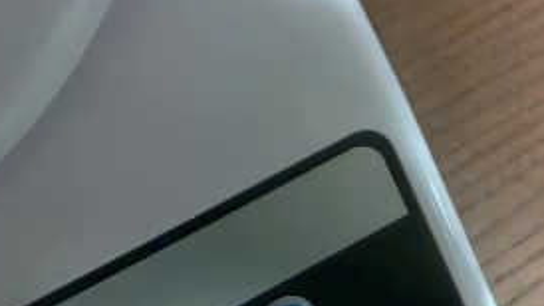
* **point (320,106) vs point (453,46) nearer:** point (320,106)
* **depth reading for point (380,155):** 0.10 m
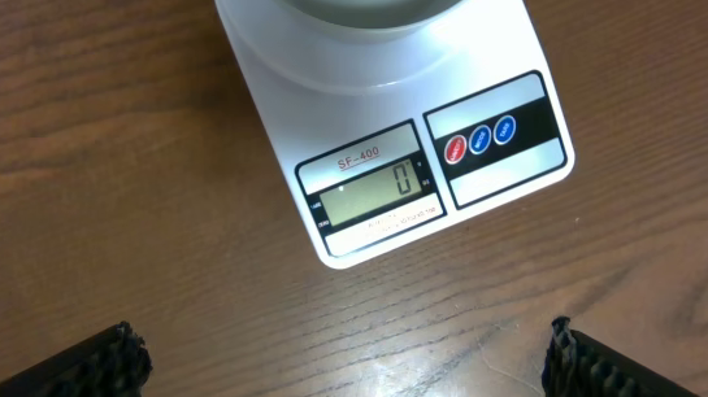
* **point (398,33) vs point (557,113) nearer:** point (398,33)
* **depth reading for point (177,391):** 0.24 m
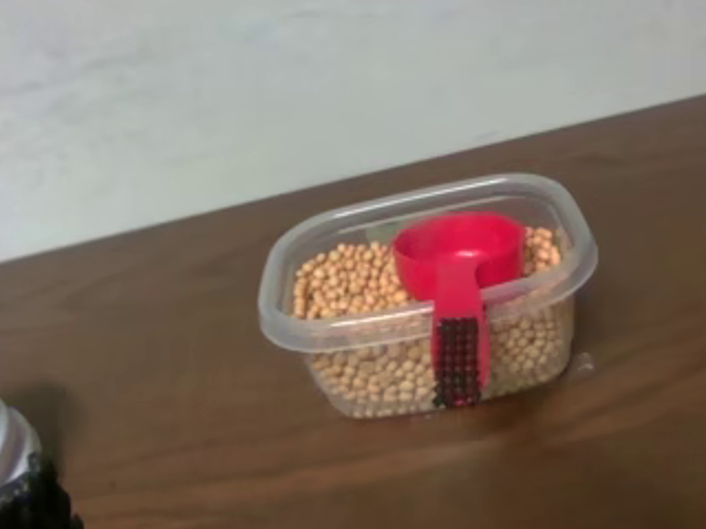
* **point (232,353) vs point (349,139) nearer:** point (232,353)
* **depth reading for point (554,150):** 0.57 m
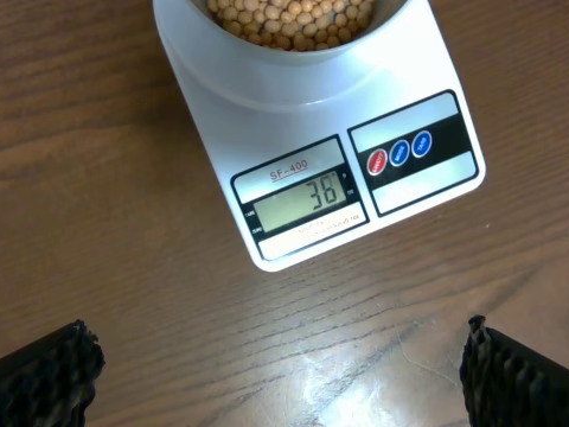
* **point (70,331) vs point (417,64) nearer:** point (70,331)
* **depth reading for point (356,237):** 0.24 m
